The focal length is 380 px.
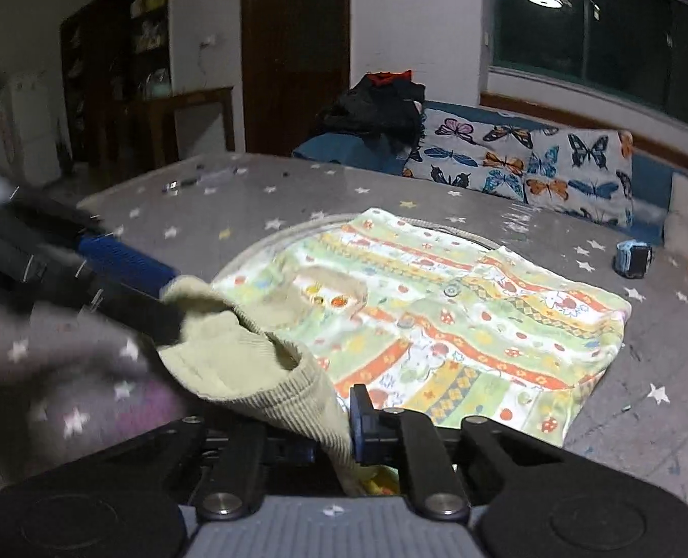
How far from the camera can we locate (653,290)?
0.349m

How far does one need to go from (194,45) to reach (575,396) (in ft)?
10.770

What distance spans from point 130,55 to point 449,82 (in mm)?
3052

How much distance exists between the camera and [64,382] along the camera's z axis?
0.216 metres

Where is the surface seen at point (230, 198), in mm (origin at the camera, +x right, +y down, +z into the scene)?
(-167, -122, 538)

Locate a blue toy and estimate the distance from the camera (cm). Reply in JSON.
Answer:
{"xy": [634, 257], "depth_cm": 36.1}

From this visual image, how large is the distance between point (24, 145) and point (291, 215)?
15.041 ft

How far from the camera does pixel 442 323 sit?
0.288 meters

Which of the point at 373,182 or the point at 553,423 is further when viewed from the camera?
the point at 373,182

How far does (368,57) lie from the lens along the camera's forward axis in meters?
2.020

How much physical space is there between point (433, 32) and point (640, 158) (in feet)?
4.314

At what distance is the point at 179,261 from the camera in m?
0.370

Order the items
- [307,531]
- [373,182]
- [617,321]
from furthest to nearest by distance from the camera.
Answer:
[373,182] → [617,321] → [307,531]

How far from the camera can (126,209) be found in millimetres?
519

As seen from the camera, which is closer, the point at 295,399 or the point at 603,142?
the point at 295,399

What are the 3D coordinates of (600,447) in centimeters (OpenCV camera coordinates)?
(16.3, 10.3, 18.1)

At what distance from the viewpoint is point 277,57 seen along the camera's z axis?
2.314 m

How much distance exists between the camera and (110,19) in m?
2.696
